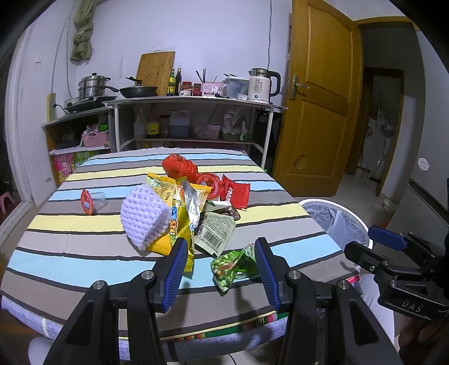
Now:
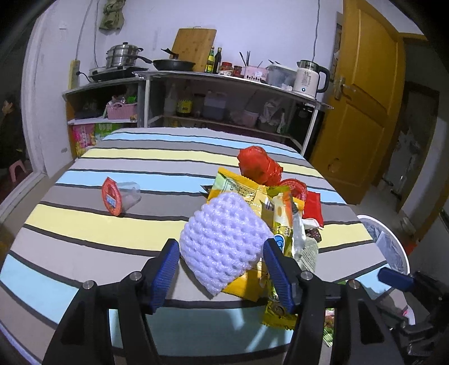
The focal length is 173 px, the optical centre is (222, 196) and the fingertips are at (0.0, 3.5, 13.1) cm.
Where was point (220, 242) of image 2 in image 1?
[136, 214]
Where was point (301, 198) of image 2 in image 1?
[213, 186]
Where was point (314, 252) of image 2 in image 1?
[225, 224]
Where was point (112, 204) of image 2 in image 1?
[87, 207]
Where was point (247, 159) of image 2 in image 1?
[166, 163]
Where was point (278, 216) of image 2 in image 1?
[175, 195]
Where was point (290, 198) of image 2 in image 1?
[182, 183]
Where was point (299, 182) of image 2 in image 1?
[212, 175]
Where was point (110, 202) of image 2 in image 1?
[86, 205]
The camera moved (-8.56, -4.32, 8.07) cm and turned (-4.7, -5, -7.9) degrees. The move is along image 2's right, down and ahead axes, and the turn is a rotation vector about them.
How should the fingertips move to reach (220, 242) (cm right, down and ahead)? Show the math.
Same point in image 1: (136, 214)
Lens distortion: too large to triangulate
Estimated depth: about 11.8 cm
Right of the camera = (x - centre x) * depth / focal length = (220 - 222) * 11.8 / 173 = -0.1 cm
Down from the camera = (y - centre y) * depth / focal length = (242 - 196) * 11.8 / 173 = 3.1 cm
From the fingertips = (right, down, depth) - fingertips = (-0.1, 3.1, 11.8) - (0.0, 3.5, 13.1) = (-0.1, -0.4, -1.3) cm
Between the fingers? yes
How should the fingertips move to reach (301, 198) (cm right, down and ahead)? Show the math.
Same point in image 1: (213, 186)
Lens distortion: too large to triangulate
Estimated depth: about 20.9 cm
Right of the camera: about 10.3 cm
Down from the camera: about 0.3 cm
From the fingertips = (right, down, depth) - fingertips = (10.3, 0.3, 20.9) - (0.0, 3.5, 13.1) = (10.3, -3.2, 7.8) cm
Between the fingers? no
